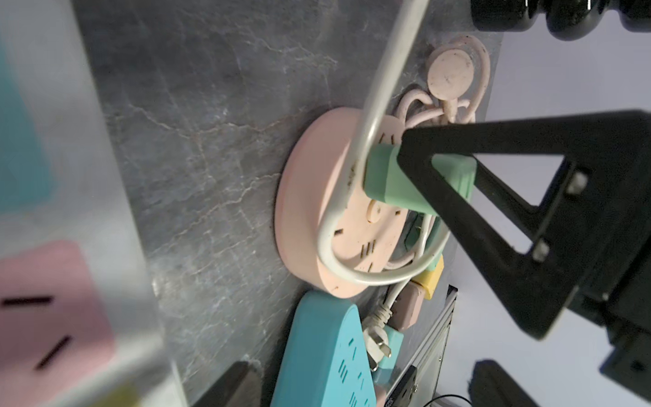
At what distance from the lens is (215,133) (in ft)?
0.389

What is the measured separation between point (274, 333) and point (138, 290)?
0.107m

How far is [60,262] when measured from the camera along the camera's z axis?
6.8cm

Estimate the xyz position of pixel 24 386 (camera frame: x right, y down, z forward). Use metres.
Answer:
(-0.060, 0.034, 0.069)

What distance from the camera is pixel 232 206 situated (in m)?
0.132

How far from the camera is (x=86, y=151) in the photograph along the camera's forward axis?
0.067 m

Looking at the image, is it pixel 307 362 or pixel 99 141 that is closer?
pixel 99 141

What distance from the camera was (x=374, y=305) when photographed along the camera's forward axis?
278mm

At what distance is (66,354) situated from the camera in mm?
74

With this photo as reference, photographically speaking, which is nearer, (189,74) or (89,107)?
(89,107)

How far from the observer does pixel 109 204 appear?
73mm

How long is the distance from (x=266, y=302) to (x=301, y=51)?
116 mm

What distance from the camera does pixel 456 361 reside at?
695mm

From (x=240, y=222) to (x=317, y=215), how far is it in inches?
1.32

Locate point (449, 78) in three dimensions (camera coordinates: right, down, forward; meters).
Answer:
(0.095, -0.088, 0.224)

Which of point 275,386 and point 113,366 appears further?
point 275,386

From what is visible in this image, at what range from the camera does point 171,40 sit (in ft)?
0.327

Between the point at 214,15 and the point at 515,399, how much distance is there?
13.5 centimetres

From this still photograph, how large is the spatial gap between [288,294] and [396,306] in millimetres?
139

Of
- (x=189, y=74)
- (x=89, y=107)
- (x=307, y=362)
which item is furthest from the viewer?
(x=307, y=362)

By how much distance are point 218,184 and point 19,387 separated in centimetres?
7.3

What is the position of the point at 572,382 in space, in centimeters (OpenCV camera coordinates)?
(48.4, 32.9, 55.1)

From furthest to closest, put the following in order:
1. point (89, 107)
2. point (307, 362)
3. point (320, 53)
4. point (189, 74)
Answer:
1. point (307, 362)
2. point (320, 53)
3. point (189, 74)
4. point (89, 107)
